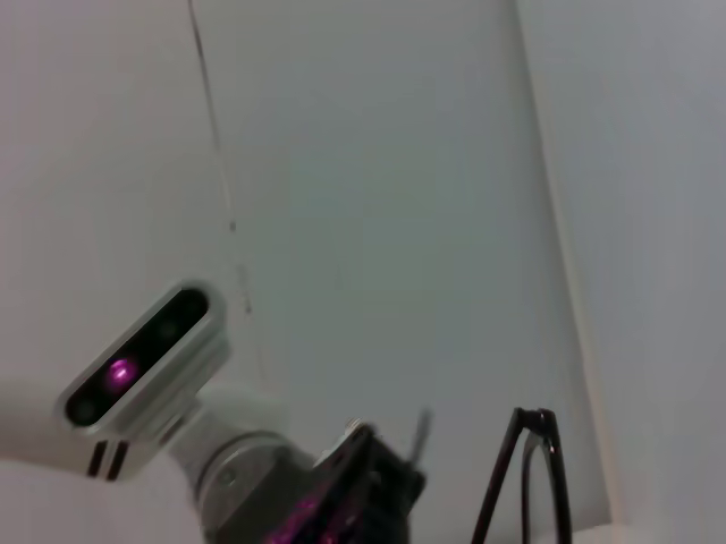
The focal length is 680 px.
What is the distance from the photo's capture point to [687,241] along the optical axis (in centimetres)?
68.2

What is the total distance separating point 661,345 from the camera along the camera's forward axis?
76.3cm

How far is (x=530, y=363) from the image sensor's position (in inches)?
34.40

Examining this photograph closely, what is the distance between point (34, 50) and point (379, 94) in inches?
14.47

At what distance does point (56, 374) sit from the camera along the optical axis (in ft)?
2.426

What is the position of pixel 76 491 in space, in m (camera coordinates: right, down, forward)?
(-0.315, 0.233, 0.743)

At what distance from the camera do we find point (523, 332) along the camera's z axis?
2.861 ft

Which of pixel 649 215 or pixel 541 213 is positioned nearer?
pixel 649 215

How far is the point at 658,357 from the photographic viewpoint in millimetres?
775

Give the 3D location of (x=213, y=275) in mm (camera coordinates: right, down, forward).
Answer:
(-178, 2, 782)

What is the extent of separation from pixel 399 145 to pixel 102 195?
339mm

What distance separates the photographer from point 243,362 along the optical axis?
2.590ft

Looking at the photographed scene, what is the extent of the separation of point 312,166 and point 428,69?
17.9 cm

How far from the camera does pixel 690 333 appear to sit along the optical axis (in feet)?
2.331

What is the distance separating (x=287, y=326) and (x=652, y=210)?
16.55 inches

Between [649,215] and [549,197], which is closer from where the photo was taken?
[649,215]

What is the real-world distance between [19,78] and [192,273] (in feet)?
0.867

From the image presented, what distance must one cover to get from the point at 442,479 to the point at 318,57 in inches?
20.57

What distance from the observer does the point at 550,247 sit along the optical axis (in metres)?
0.882

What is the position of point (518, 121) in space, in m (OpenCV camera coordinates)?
(0.184, -0.189, 0.855)

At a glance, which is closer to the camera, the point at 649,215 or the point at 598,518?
the point at 649,215
